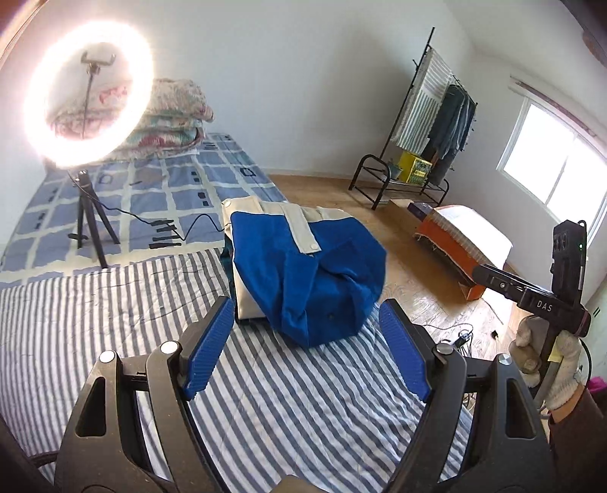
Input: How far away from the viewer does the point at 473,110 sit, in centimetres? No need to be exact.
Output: 171 cm
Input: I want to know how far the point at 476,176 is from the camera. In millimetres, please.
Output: 2492 mm
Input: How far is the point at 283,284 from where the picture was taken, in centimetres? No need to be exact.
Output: 37 cm
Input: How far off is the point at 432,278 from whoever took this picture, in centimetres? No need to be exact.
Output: 137 cm
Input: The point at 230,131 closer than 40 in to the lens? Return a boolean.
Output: false
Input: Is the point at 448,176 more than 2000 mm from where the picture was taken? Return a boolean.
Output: true
